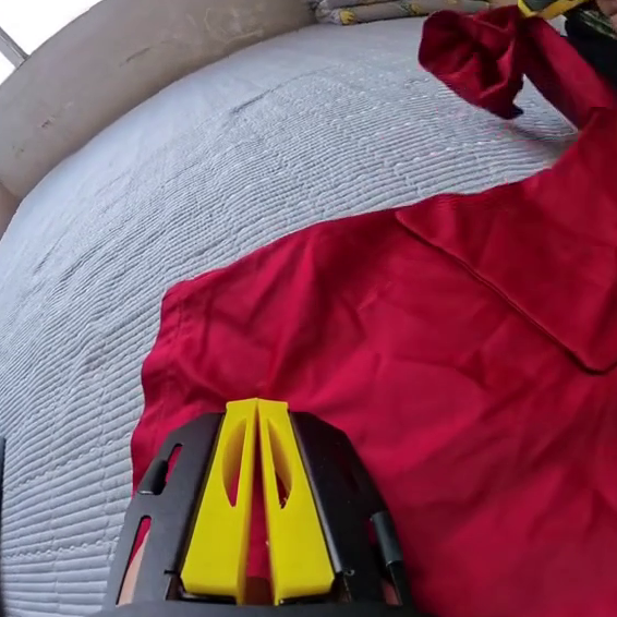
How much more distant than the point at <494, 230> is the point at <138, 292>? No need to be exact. 86 mm
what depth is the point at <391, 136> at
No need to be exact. 295 mm
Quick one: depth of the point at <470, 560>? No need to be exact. 83 mm
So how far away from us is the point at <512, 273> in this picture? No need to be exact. 155 mm
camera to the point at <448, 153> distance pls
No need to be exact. 257 mm
